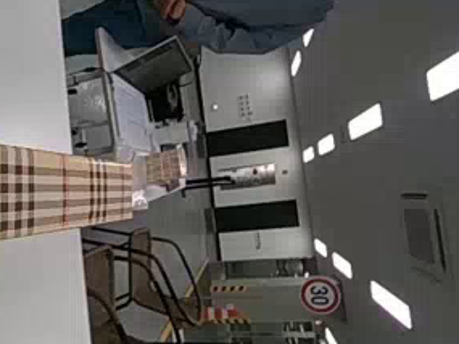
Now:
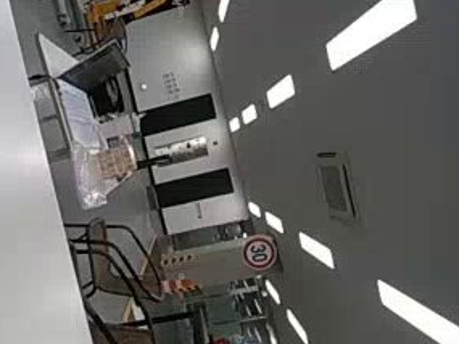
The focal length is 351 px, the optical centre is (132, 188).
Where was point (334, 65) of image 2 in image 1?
[434, 95]
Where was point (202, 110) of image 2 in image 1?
[274, 136]
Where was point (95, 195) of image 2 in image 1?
[136, 198]
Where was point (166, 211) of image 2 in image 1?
[223, 236]
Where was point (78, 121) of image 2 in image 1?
[128, 119]
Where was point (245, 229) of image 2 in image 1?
[308, 267]
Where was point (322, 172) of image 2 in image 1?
[407, 216]
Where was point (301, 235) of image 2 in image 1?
[373, 284]
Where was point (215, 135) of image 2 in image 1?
[285, 164]
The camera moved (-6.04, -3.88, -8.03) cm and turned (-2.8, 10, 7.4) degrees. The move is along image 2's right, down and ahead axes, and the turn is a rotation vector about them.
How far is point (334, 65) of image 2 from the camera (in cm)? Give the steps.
Same point in image 1: (434, 95)
Lens distortion: small
Without the rotation = (434, 95) rotated by (2.8, -10, -7.4) degrees = (331, 58)
Disparity in y = 58 − 65 = -7 px, too small to triangulate
Depth ≈ 333.0 cm
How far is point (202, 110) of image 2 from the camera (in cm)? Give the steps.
Same point in image 1: (274, 136)
Lens distortion: small
Without the rotation = (274, 136) rotated by (2.8, -10, -7.4) degrees = (199, 108)
Disparity in x = 199 − 202 = -3 px, too small to triangulate
Depth ≈ 832.7 cm
